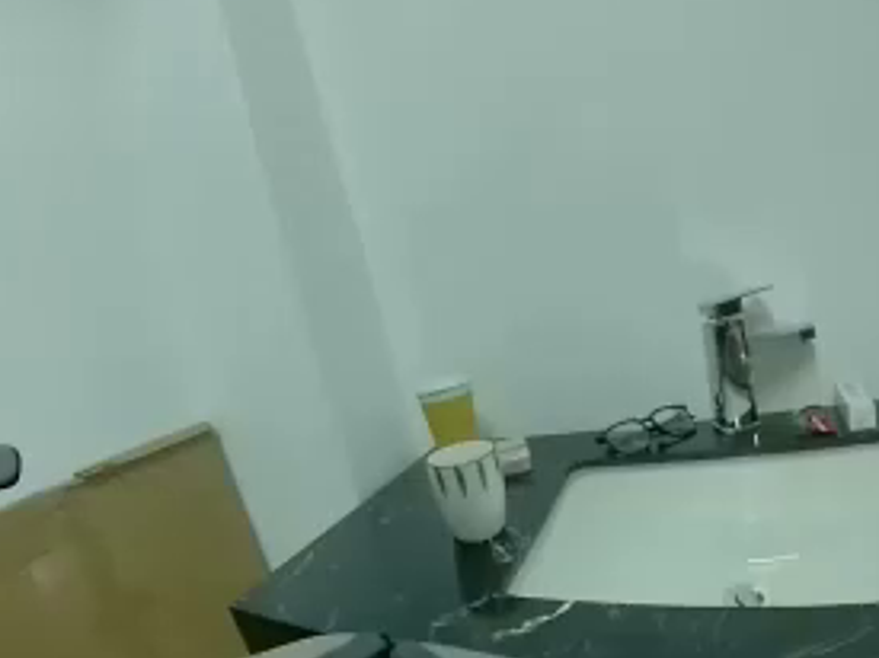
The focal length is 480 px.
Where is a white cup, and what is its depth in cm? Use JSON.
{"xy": [461, 474], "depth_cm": 46.4}
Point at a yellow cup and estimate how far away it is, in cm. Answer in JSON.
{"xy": [449, 400], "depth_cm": 68.7}
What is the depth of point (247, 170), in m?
0.696
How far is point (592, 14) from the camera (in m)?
0.540
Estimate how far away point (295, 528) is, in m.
0.871
